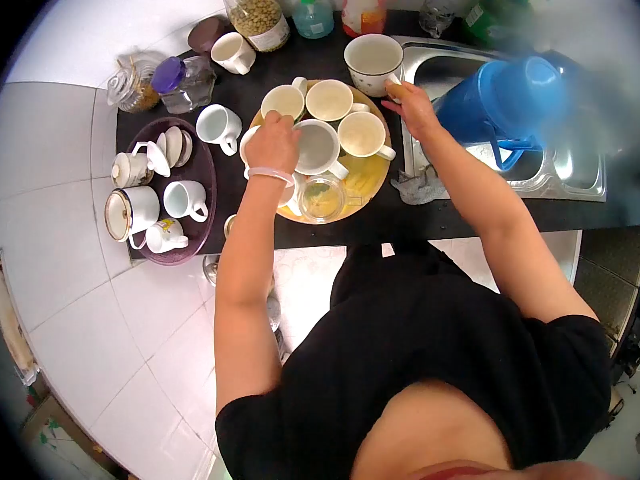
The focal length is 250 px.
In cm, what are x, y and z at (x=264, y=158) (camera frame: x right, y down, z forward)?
(-8.1, -11.6, 33.1)

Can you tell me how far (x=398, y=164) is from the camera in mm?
465

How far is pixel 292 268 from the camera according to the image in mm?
1340

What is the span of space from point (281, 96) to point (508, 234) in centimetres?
41.4

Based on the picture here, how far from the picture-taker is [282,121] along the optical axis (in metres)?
0.331

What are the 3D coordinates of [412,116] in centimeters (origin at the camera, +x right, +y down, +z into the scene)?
(13.7, -19.0, 32.2)

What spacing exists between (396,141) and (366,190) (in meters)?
0.121

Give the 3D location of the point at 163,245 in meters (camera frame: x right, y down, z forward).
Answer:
(-0.369, 0.011, 0.492)

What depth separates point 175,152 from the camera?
1.584ft

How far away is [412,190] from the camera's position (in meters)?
0.440

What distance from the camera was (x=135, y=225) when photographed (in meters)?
0.477

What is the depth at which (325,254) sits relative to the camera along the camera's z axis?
130.4 centimetres

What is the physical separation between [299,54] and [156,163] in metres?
0.474

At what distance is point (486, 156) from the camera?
1.789 feet

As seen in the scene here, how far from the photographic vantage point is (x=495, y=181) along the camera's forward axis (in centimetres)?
25.7
